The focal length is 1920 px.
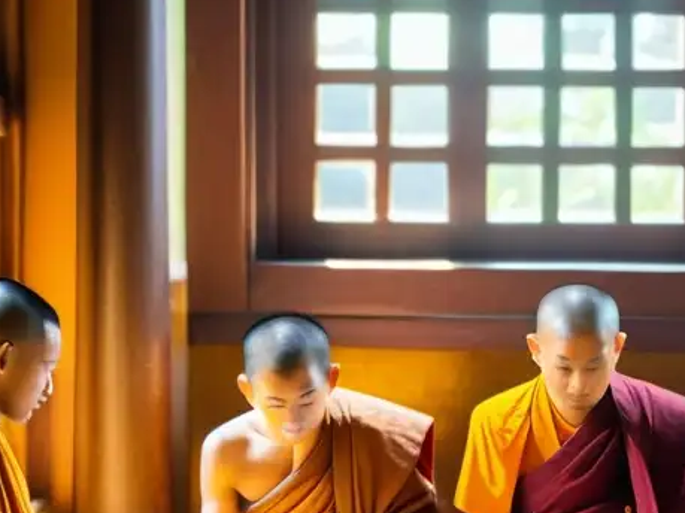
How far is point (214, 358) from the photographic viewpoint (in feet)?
20.3

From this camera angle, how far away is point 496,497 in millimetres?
4870

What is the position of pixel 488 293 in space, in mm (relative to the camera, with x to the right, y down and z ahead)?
(467, 116, 6124)

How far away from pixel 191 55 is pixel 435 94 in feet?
2.70

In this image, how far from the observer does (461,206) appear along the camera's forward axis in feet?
20.9

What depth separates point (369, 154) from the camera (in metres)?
6.39

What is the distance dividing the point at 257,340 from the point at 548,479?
0.85 m

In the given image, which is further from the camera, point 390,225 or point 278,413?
point 390,225

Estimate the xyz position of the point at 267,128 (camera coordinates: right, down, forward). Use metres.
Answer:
(-0.24, -0.42, 6.38)

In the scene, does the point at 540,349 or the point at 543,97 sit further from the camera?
the point at 543,97

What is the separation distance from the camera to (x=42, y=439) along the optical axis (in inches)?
224

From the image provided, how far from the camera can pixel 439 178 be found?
6.44 metres

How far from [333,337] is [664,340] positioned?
106 centimetres

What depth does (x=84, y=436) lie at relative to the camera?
223 inches

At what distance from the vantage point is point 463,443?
242 inches

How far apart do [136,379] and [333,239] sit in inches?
40.9

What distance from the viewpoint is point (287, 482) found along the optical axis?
4.79m

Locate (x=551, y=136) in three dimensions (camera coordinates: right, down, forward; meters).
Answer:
(0.69, -0.40, 6.38)

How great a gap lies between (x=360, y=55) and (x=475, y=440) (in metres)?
1.89

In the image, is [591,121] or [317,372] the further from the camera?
[591,121]

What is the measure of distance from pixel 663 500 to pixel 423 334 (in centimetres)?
148
